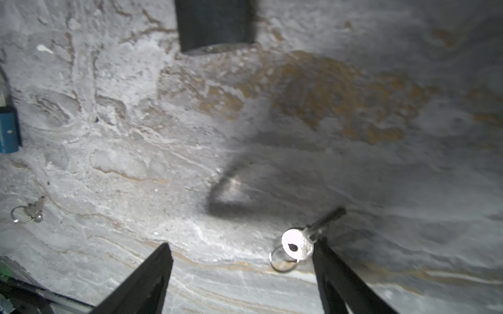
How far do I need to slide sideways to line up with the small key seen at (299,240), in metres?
0.03 to the right
